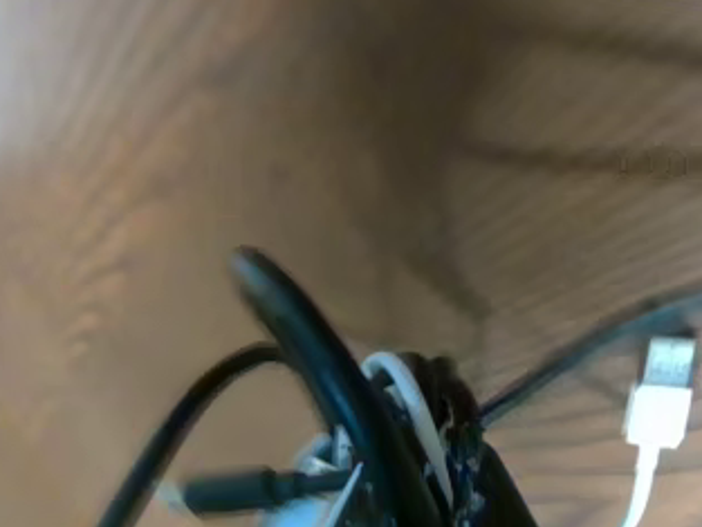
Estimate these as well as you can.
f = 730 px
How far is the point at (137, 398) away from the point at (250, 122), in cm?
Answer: around 28.9 cm
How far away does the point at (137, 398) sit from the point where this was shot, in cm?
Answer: around 48.6 cm
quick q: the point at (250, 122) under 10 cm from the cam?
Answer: no
